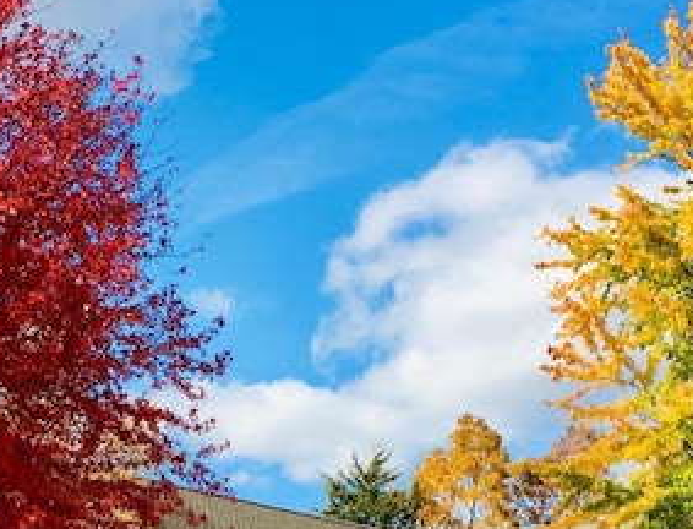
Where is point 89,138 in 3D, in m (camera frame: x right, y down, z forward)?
(-2.98, -1.45, 15.83)

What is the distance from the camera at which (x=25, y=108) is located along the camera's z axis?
15568 mm

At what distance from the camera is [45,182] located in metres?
15.1

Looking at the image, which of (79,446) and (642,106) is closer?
(79,446)

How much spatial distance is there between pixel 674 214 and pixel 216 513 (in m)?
17.5

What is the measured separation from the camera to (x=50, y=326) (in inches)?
574

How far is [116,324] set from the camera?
1522 centimetres

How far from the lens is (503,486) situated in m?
58.8

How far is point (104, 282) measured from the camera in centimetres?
1480

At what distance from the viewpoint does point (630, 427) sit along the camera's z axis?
1792 cm

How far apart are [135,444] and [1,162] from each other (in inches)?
143

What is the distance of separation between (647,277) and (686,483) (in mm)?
2903

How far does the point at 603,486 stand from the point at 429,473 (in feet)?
139

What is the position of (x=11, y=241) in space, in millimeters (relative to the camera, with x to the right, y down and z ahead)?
(-3610, -243, 14632)

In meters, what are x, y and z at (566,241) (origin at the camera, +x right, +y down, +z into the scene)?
(3.05, -0.31, 18.79)

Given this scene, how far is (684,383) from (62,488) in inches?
321

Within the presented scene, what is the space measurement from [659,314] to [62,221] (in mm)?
7769

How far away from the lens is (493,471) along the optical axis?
58.8 m

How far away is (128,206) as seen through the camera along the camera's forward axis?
15559mm

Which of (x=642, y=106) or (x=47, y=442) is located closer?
(x=47, y=442)
